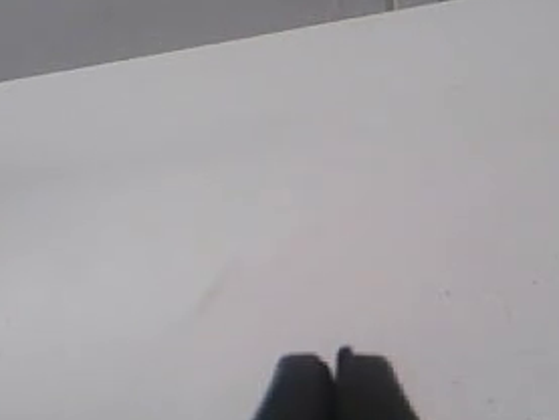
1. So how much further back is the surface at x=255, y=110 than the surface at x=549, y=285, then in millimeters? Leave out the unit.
208
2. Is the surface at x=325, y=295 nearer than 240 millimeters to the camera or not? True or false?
false
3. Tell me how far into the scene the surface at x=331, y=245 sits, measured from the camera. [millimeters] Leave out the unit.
474
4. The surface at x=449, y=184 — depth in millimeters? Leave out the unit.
511
